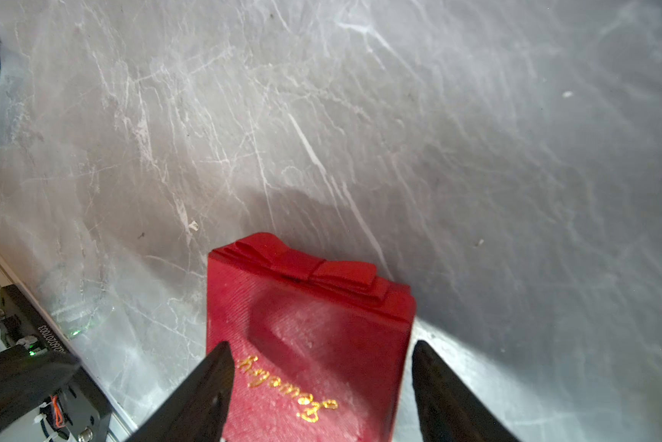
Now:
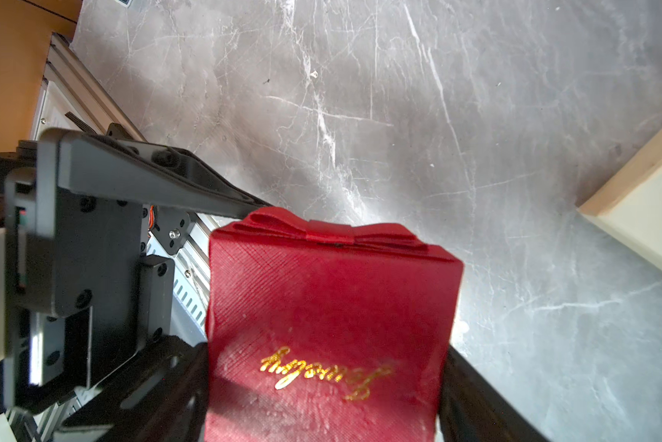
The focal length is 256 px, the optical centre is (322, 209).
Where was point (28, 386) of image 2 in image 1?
moved
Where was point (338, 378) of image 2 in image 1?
moved
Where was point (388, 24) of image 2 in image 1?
[273, 148]
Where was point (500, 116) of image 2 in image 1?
[496, 299]
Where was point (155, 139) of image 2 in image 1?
[49, 305]
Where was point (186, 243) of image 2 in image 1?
[107, 436]
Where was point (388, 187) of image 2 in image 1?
hidden
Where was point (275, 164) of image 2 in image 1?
[177, 349]
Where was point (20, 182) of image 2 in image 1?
moved
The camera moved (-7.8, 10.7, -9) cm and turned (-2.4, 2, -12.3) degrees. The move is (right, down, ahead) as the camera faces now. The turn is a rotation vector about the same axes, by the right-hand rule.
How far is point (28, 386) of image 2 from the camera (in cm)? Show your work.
Same point in image 1: it moved, so can't triangulate
Depth ≈ 11.5 cm
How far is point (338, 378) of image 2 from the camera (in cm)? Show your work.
Same point in image 1: it moved, so can't triangulate
Depth ≈ 8.6 cm
